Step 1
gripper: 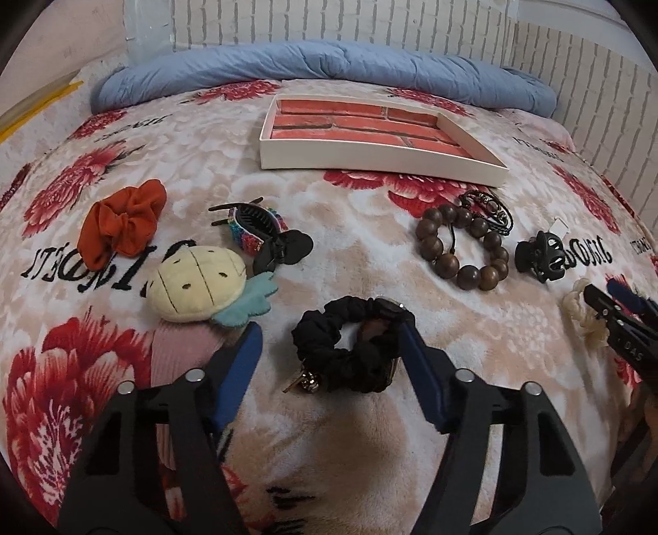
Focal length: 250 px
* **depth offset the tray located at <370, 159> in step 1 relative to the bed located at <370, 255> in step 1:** 2.8 inches
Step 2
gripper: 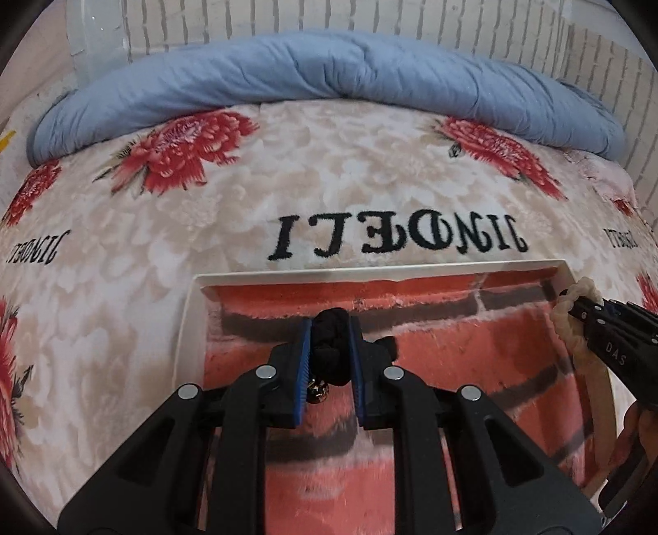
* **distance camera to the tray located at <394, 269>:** 6.3 inches
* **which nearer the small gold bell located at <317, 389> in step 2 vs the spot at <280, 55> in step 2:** The small gold bell located at <317, 389> in step 2
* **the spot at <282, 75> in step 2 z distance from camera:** 14.7 inches
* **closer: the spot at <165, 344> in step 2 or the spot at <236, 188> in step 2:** The spot at <165, 344> in step 2
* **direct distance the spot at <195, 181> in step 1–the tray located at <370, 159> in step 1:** 7.5 inches
